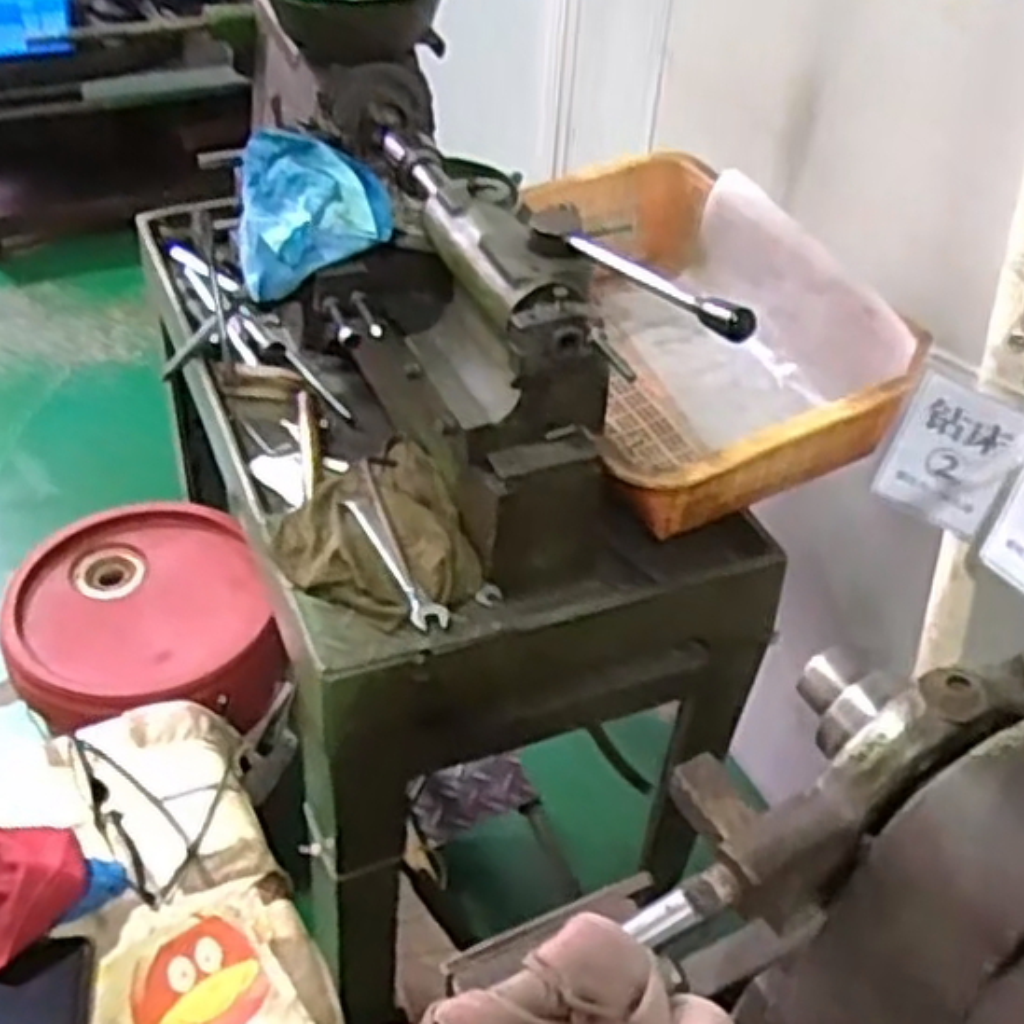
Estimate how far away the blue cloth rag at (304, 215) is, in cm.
88.4
